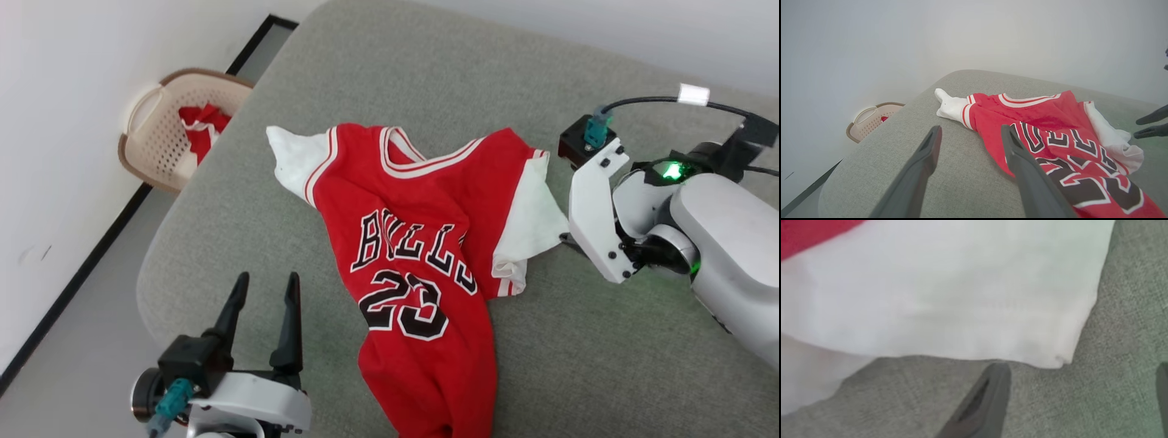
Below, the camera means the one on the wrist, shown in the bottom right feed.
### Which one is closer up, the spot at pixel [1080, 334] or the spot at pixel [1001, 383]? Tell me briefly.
The spot at pixel [1001, 383], I think.

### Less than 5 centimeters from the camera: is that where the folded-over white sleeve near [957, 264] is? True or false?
False.

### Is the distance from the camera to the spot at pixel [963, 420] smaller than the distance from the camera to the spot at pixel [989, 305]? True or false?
True.

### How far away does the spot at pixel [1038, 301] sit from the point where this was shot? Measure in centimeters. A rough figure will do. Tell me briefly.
Maybe 11 centimeters.

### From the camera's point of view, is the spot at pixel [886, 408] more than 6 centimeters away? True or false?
True.

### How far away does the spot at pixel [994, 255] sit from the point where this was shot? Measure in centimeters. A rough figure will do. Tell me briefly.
Approximately 11 centimeters.

